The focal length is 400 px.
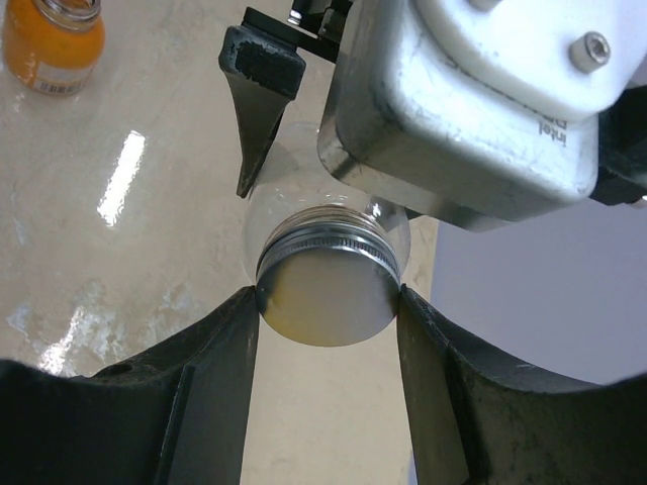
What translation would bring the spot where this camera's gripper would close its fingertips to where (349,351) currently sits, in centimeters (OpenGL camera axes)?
(2.6, -12.8, -41.7)

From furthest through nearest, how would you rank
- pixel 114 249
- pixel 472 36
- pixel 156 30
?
1. pixel 156 30
2. pixel 114 249
3. pixel 472 36

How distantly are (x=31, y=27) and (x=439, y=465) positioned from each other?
37.0 cm

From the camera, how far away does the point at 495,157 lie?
0.187ft

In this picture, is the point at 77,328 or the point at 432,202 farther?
the point at 77,328

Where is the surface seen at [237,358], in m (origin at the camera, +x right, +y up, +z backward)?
(-0.026, -0.030, -0.108)

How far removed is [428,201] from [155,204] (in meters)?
0.39

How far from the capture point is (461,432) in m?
0.08

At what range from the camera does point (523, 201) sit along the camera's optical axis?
66mm

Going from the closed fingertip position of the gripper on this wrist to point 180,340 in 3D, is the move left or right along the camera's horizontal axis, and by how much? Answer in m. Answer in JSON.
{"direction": "left", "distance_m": 0.034}

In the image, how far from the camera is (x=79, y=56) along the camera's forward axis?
0.31 metres

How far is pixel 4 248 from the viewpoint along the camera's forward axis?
0.32 meters

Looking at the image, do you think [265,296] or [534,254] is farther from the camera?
[534,254]

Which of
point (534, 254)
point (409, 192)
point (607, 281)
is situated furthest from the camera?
point (534, 254)

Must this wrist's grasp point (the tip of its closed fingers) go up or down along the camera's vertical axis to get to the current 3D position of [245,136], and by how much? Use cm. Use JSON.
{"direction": "up", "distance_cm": 6.3}

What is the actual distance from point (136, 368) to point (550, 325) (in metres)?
0.61

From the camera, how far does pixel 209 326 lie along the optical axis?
0.10 metres

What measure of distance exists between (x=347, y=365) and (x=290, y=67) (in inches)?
19.86

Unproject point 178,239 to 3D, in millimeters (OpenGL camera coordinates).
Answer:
(-161, 9, -418)

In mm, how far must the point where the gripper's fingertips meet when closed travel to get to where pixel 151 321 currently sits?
305

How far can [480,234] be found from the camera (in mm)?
689

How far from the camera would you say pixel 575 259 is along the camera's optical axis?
0.57m

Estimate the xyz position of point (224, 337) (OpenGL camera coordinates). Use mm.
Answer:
(-26, -22, -96)

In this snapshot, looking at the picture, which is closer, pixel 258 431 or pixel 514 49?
pixel 514 49

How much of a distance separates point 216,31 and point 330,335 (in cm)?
45.2

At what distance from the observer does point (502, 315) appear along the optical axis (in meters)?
0.62
